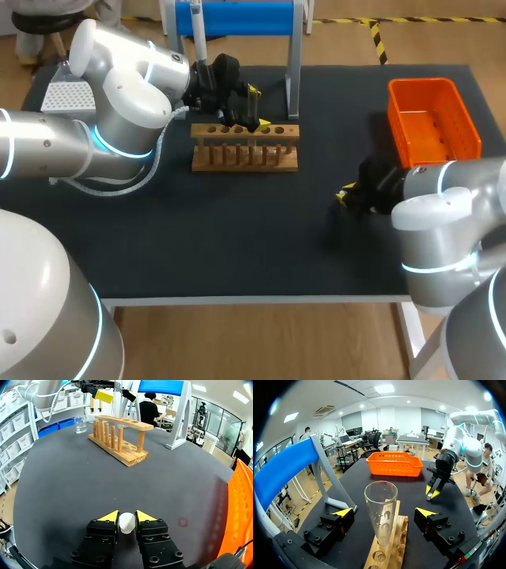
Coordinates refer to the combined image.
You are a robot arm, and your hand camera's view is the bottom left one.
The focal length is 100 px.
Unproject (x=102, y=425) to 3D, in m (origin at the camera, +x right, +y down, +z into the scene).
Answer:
(-0.071, -0.143, 0.249)

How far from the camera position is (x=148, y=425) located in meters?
0.18

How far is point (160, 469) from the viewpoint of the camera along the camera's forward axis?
0.684ft

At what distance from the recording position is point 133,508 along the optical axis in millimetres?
138

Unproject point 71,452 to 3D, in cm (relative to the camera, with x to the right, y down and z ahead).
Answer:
(-17.0, -7.0, 26.0)

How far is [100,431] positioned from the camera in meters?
0.28

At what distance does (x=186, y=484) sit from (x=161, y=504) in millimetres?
83

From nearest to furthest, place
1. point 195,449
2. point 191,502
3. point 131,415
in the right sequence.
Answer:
point 191,502 → point 195,449 → point 131,415

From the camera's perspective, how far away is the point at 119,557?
0.269 ft

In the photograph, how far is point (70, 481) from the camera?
0.17 meters

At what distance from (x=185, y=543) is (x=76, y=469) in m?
0.25

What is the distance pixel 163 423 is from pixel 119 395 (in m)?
1.73

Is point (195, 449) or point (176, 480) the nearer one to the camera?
point (176, 480)

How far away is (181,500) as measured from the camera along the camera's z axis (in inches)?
5.74

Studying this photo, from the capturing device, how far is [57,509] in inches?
4.83

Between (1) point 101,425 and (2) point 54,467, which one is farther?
(1) point 101,425

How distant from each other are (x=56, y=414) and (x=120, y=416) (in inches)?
82.80

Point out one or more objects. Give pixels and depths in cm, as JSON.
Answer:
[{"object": "white stopper", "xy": [126, 524], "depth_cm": 9.5}]
